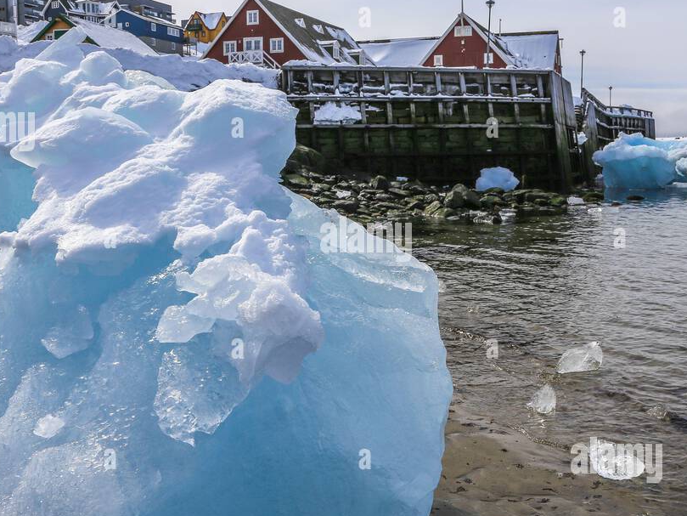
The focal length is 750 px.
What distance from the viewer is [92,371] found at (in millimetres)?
2812

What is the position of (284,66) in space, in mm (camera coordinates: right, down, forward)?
(-1949, -6302, 24959)

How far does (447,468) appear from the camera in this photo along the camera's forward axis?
14.6 feet

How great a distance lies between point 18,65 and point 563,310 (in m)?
6.51

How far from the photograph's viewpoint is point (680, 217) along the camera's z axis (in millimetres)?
19819

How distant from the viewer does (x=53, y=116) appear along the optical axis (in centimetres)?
391

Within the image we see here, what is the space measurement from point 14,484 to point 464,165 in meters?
22.2

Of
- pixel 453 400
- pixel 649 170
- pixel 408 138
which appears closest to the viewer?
pixel 453 400

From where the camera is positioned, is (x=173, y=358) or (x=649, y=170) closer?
(x=173, y=358)

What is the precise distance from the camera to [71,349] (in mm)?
2890

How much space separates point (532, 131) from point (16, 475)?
2339cm

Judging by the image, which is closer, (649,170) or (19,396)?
(19,396)

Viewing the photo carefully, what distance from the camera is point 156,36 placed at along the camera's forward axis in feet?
158

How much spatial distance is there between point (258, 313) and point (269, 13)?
38.2 meters

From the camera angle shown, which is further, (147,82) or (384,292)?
(147,82)

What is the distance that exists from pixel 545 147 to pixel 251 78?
10.1 meters

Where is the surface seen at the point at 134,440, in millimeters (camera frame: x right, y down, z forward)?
(-720, 631, 2591)

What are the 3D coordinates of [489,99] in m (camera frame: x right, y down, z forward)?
(4.73, -5.13, 24.19)

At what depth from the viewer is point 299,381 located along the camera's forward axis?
2.91 metres

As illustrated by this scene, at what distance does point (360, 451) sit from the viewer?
2822mm

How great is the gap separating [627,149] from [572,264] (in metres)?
19.2

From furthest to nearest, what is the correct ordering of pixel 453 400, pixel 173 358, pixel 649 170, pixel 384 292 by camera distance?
pixel 649 170
pixel 453 400
pixel 384 292
pixel 173 358

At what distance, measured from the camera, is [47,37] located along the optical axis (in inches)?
1489
